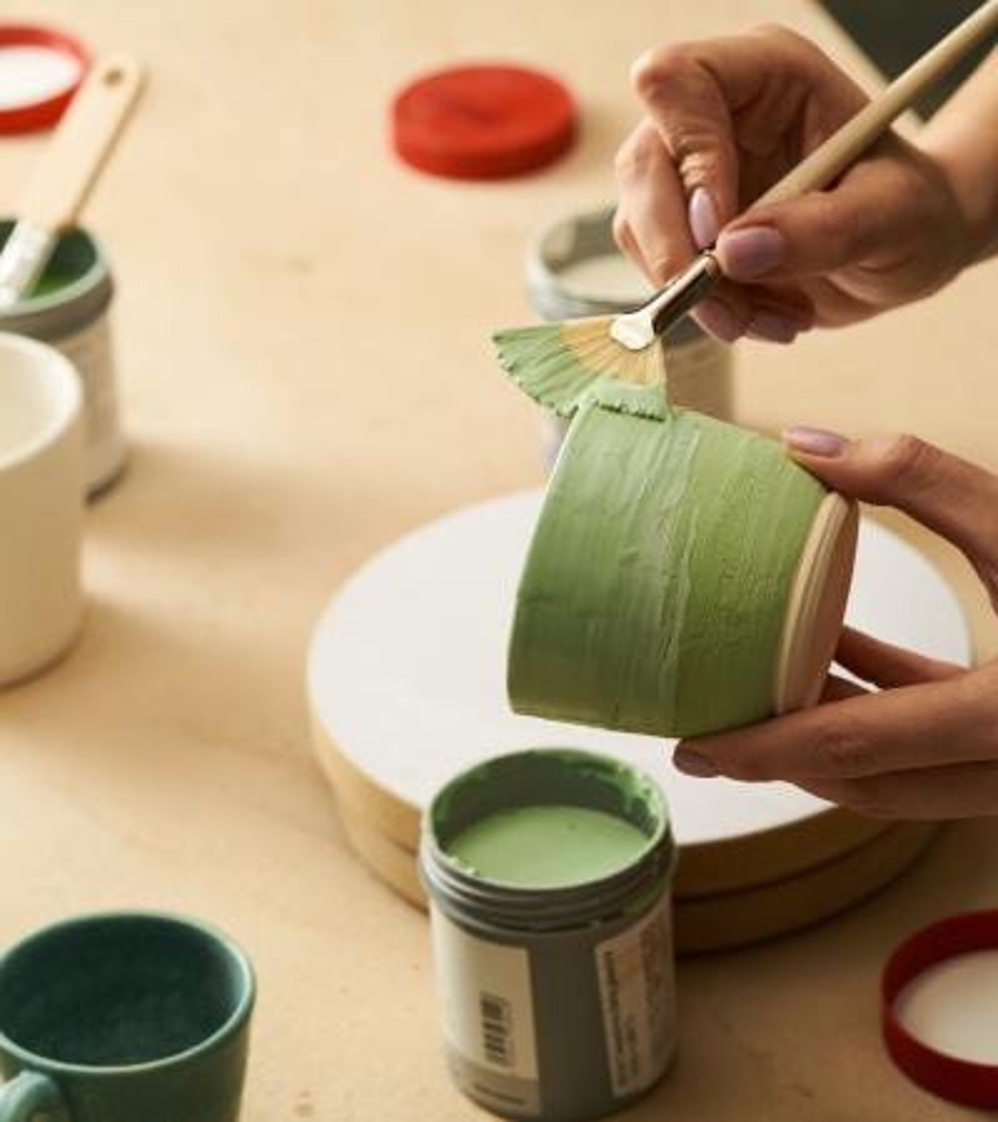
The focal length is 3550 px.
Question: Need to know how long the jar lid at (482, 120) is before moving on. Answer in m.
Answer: 0.07 m

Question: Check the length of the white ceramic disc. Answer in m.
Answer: 0.20 m

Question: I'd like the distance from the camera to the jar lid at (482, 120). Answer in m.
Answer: 1.41 m

